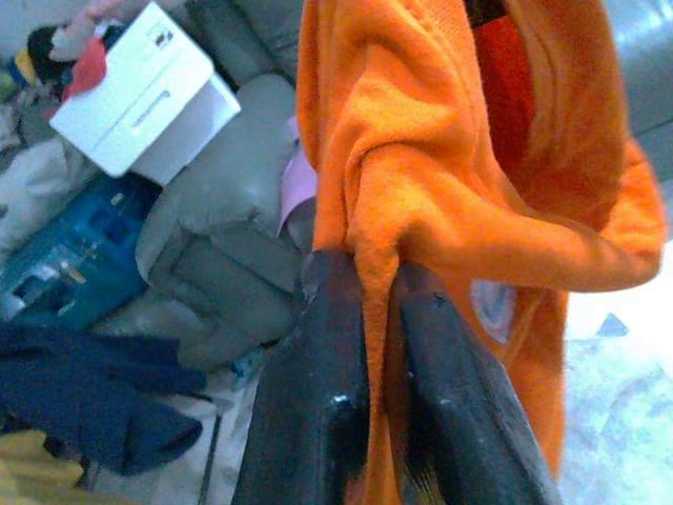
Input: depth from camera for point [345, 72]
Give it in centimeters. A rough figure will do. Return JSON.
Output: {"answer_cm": 10}
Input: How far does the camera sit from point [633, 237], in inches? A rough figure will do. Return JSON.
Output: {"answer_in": 7}
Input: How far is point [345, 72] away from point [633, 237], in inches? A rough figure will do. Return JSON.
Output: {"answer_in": 5}
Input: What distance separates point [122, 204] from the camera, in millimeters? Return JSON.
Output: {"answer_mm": 1004}
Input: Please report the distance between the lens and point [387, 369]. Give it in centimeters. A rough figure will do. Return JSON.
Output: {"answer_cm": 8}
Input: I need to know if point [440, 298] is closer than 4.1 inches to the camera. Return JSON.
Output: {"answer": true}
